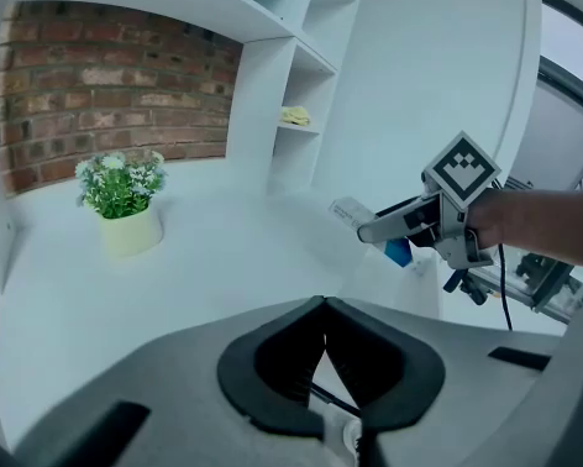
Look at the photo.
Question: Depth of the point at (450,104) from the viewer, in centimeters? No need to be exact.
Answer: I'd estimate 53 cm.

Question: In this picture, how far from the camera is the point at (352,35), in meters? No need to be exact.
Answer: I'd say 0.61 m.

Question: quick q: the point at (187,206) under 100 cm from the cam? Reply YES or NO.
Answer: YES

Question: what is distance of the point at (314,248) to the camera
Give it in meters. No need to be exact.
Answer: Close to 0.46 m.

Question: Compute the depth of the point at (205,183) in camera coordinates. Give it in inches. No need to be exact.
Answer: 25 in or so.

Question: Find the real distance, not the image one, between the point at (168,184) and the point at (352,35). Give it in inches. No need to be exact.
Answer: Close to 44 in.

